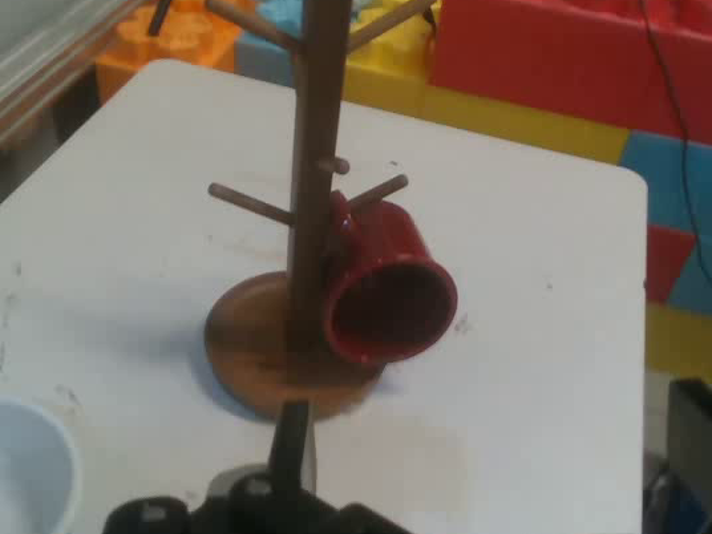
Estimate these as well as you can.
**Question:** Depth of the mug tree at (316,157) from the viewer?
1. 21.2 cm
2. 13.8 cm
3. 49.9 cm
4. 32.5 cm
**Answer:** 3.

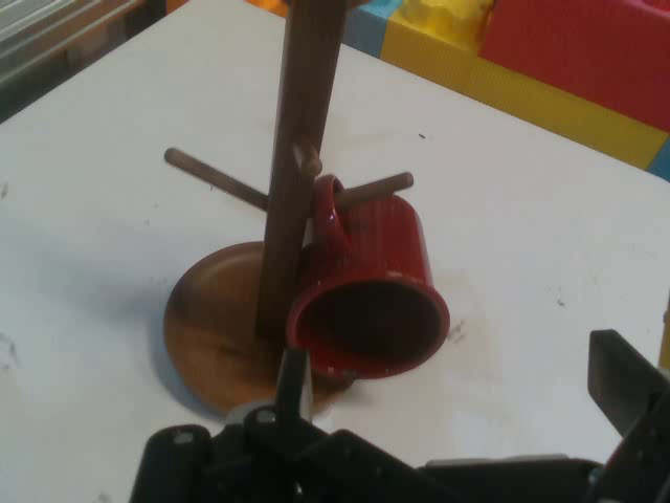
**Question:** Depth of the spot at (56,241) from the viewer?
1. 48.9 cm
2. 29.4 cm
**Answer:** 1.

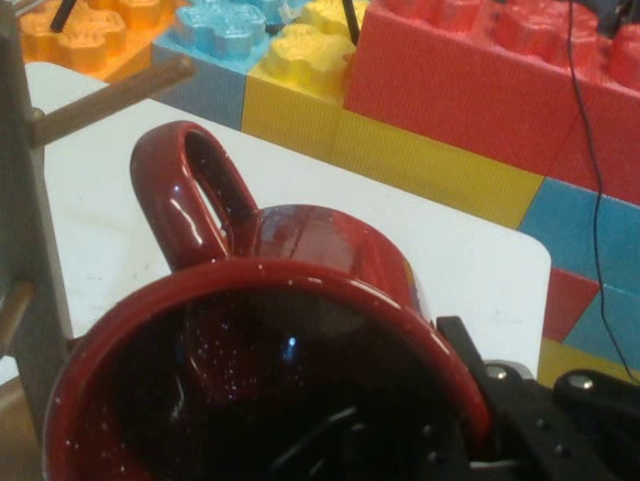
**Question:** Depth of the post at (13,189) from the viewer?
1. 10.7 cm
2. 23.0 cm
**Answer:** 2.

